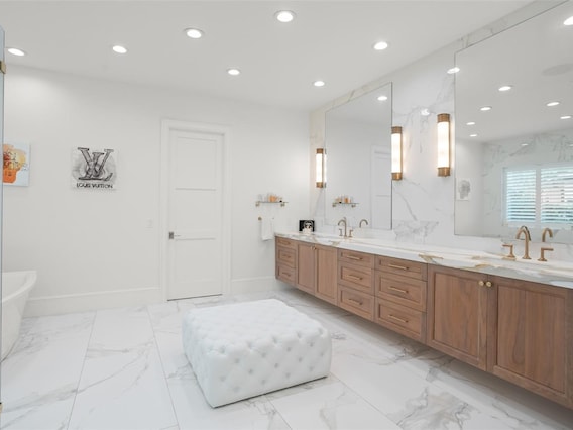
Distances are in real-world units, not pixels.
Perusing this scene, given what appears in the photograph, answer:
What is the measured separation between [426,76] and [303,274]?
2.67m

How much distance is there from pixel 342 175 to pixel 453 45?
1.94 m

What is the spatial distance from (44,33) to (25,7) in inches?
15.9

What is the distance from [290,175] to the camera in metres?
5.17

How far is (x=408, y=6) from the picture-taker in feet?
8.48

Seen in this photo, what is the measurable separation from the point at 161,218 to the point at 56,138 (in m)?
1.47

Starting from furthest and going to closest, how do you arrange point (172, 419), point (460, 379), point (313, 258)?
point (313, 258), point (460, 379), point (172, 419)

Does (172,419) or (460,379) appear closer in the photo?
(172,419)

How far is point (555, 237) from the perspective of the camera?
93.4 inches

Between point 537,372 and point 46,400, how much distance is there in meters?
3.03

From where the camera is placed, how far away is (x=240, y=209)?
484 cm

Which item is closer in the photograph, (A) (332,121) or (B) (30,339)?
(B) (30,339)

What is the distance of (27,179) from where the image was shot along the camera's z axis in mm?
3675

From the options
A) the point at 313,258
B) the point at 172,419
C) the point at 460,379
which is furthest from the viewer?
the point at 313,258

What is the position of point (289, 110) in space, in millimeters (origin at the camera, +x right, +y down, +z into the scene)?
(36, -1611, 5173)

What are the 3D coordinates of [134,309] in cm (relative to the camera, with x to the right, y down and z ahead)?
(-185, 115, 406)

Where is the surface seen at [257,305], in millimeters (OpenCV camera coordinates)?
(-250, 780, 2890)

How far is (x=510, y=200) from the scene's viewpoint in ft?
8.63

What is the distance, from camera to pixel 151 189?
430cm

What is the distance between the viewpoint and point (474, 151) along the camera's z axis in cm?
288

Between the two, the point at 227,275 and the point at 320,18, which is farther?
the point at 227,275

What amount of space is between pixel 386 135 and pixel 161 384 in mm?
3227

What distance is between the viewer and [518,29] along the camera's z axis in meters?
2.58
